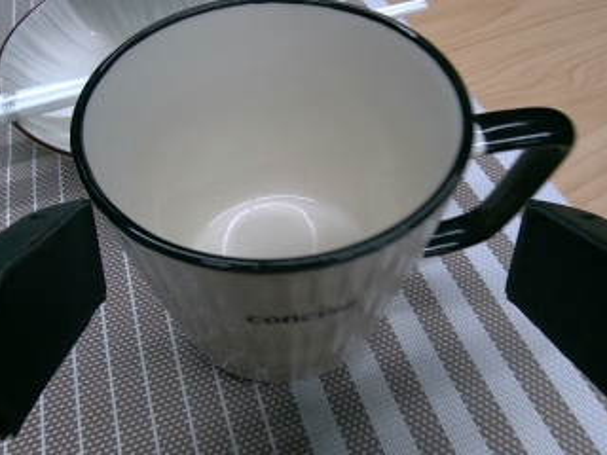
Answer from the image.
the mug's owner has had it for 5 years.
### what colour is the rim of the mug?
the rim of the mug is black.

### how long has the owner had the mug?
5 years

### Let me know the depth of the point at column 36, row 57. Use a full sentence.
Looking through the camera, the point at column 36, row 57 is about 0.217 m away.

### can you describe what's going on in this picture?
an empty mug with a dark rim sits on a striped cloth or mat, between the two black fingers of a gripper. behind it there's a pale bowl with a dark edge and something thin and white lying across it. a bit of light wooden surface shows in the top right.

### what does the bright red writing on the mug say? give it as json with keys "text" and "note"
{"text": "concise", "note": "the writing is dark, not bright red"}

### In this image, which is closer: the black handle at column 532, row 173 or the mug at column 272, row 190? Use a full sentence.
Of the black handle at column 532, row 173 and the mug at column 272, row 190, the lower depth value goes to the black handle.

